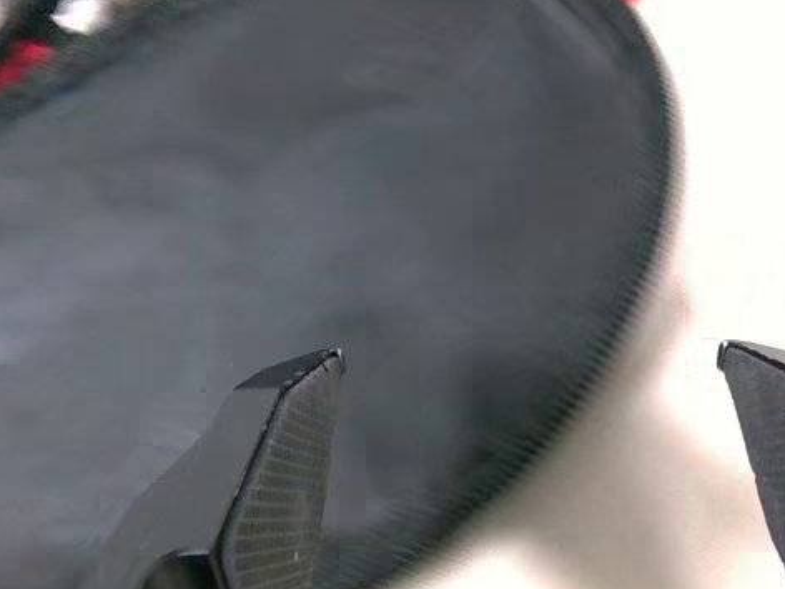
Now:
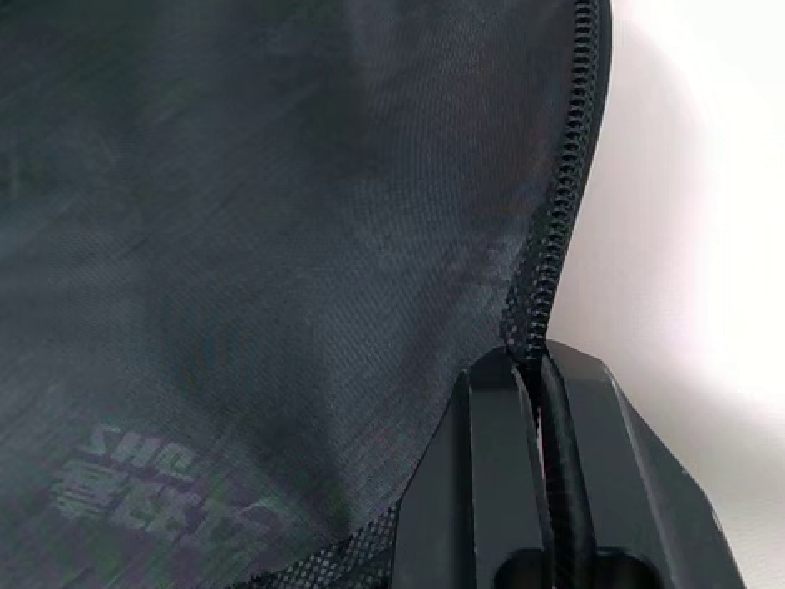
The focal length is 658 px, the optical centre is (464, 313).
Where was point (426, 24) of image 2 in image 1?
out of view
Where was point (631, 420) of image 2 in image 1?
on the gripper
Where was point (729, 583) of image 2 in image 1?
on the gripper
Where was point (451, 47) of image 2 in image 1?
out of view
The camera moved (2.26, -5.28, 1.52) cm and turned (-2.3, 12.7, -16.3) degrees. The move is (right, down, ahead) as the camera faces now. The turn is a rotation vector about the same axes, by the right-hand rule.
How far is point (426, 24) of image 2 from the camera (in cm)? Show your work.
Match in image 1: out of view, so can't triangulate
Estimated depth: about 13.1 cm
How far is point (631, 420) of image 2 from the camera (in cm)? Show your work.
Match in image 1: it moves with the camera, so can't triangulate
Estimated depth: about 7.4 cm
